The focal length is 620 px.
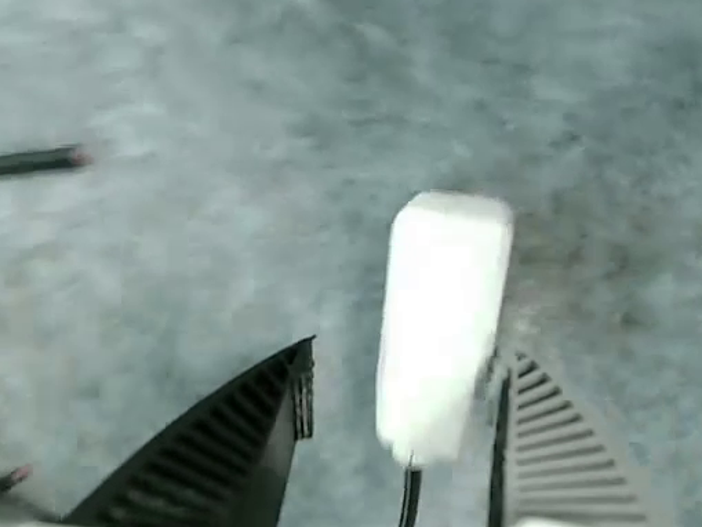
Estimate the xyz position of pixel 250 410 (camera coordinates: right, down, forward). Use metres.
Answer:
(-0.017, 0.025, 0.106)

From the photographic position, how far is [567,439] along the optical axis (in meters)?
0.095

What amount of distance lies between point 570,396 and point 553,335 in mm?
41

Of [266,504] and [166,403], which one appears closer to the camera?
[266,504]

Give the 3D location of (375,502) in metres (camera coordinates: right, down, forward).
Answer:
(0.007, 0.064, 0.166)

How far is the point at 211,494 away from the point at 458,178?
8.0 cm

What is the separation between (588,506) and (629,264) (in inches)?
2.77

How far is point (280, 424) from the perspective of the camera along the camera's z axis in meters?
0.108

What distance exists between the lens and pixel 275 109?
130 mm

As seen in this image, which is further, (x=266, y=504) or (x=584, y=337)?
(x=584, y=337)

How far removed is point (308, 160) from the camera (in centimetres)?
13.3

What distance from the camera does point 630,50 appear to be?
12.1 centimetres

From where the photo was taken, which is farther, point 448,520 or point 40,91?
point 448,520

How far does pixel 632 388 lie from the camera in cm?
14.8

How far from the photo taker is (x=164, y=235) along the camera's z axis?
142 mm

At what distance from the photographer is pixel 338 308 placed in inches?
5.74

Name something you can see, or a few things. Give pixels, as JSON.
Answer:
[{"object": "white socket block", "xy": [443, 323]}]
